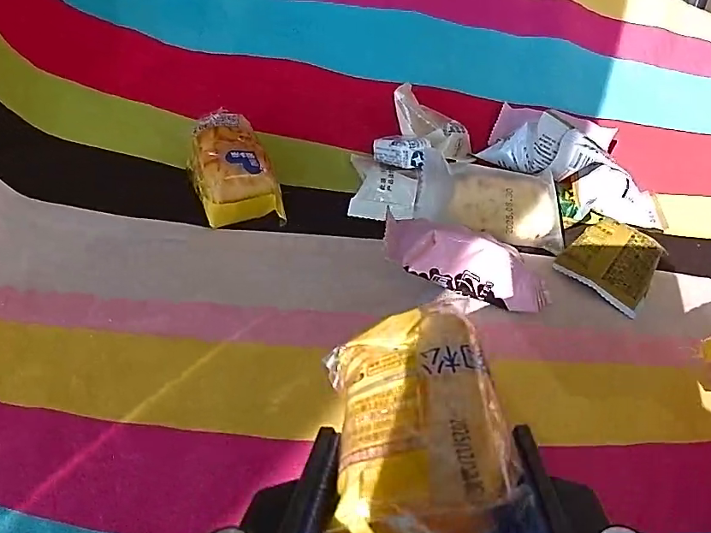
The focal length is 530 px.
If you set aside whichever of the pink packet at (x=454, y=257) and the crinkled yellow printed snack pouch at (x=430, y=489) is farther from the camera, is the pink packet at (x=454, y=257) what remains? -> no
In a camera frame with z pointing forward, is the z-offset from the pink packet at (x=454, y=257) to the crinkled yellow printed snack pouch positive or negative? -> negative
